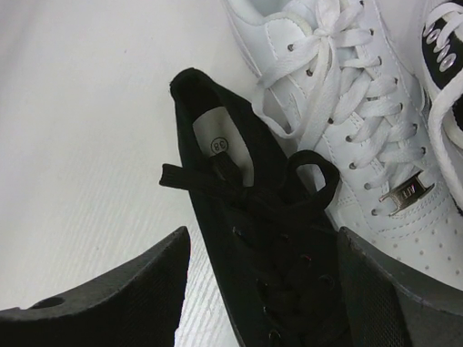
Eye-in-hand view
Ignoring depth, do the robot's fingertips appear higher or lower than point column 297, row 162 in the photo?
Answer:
In the photo, the robot's fingertips appear lower than point column 297, row 162.
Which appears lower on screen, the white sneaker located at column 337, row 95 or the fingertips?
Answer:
The fingertips are lower in the picture.
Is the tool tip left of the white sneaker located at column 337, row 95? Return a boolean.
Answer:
True
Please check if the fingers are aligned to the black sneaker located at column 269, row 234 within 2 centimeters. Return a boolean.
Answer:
False
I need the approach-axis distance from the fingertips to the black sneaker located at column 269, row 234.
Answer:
Close to 3 centimeters.
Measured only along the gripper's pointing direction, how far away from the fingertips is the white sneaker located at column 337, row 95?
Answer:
That'd be 6 centimeters.
